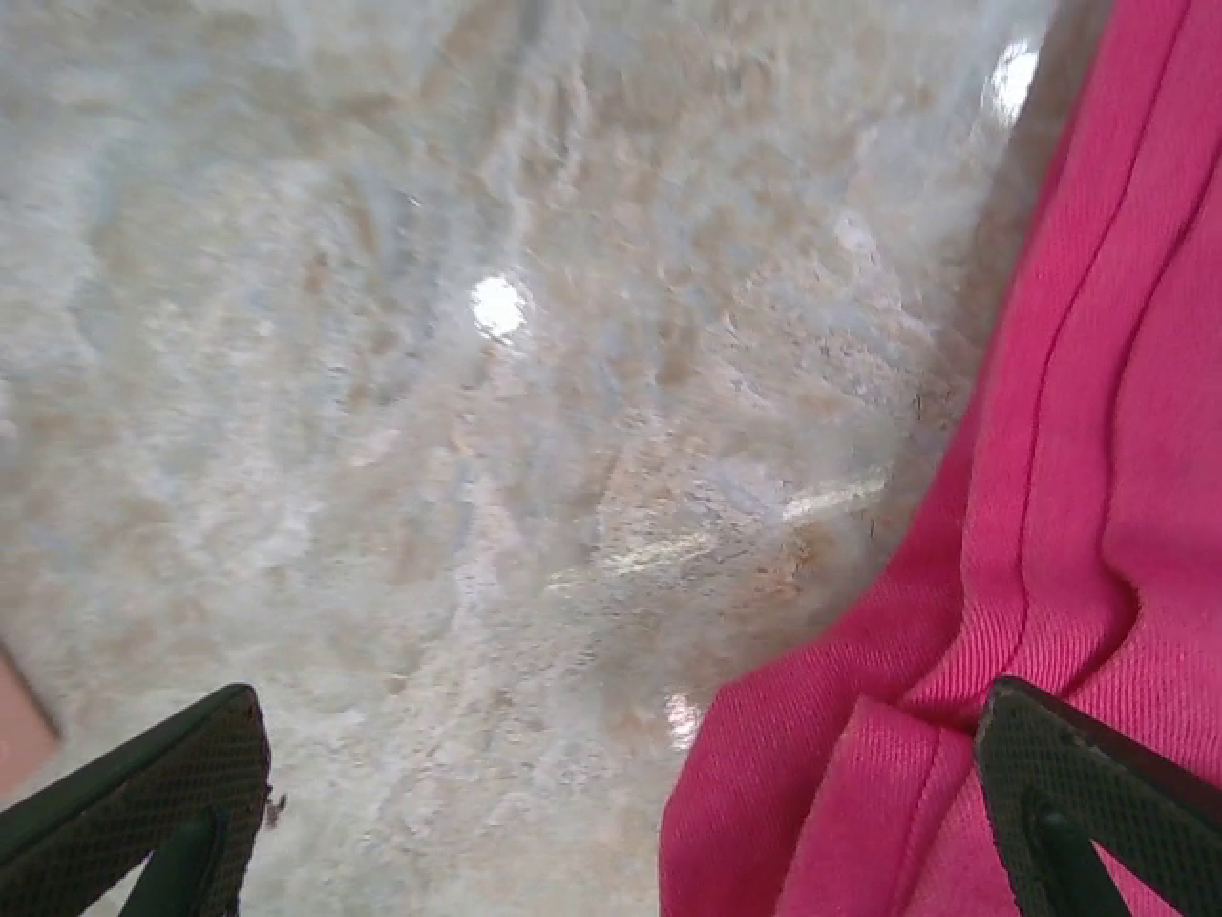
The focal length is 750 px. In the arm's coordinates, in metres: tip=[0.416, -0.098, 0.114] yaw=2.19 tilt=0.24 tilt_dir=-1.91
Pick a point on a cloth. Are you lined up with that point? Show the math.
Cloth: pixel (1058, 562)
Where the gripper would land: (676, 477)
Gap right in the picture ≈ 0.088 m
Gap up in the picture ≈ -0.010 m
Picture right, in the arm's axes = (cos(yaw), sin(yaw)) = (cos(2.19), sin(2.19)) = (-0.580, 0.814)
Picture up, in the arm's axes = (-sin(yaw), cos(yaw)) = (-0.814, -0.580)
Move = gap right × picture right + gap up × picture up = 0.088 × (-0.580, 0.814) + (-0.010) × (-0.814, -0.580) = (-0.043, 0.077) m
Goal = tip + move = (0.416, -0.098) + (-0.043, 0.077) = (0.373, -0.021) m
Distance to move = √((-0.043)² + 0.077²) = 0.088 m
Lined up (within 0.02 m)? 0.088 ≥ 0.02, so no
